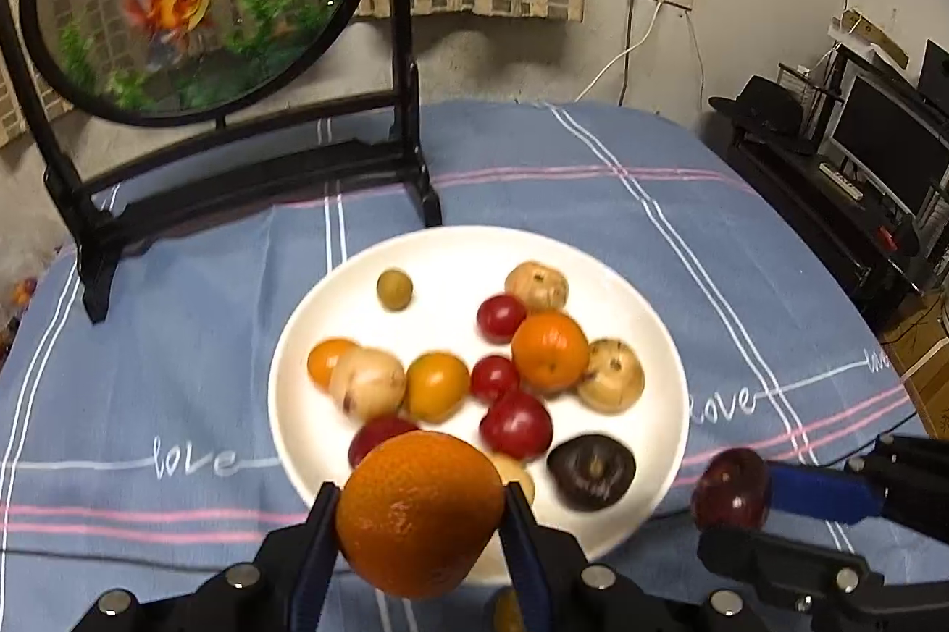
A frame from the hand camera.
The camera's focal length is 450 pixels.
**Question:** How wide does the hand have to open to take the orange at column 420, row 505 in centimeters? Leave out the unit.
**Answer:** 3.7

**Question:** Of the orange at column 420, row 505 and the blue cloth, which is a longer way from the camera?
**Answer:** blue cloth

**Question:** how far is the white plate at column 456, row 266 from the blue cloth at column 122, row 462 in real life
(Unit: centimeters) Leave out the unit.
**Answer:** 28.3

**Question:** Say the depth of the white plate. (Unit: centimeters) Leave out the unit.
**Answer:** 32.6

